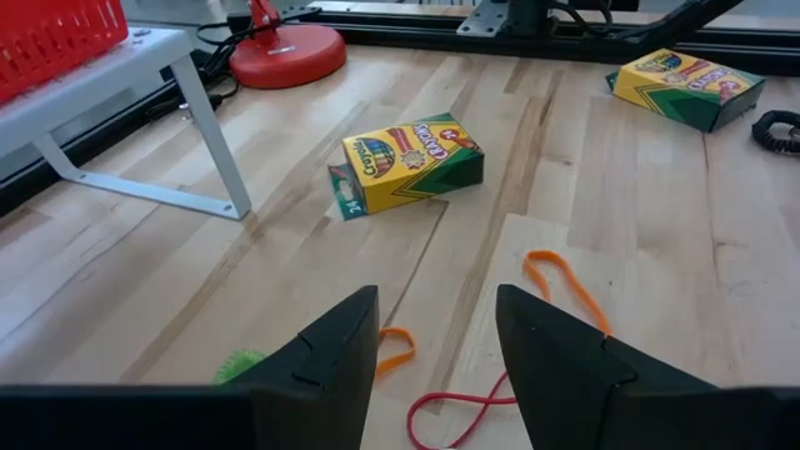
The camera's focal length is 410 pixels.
The horizontal and vertical correction to target the black coil at x=779, y=145 is 28.5 cm to the right and 0.9 cm up.
The straight-line distance between the gripper tips and the yellow-and-green crayon box at x=415, y=160 is 20.9 cm.
The forward offset of the black coil at x=779, y=145 from the gripper's fingertips along the approach axis is 22.4 cm.
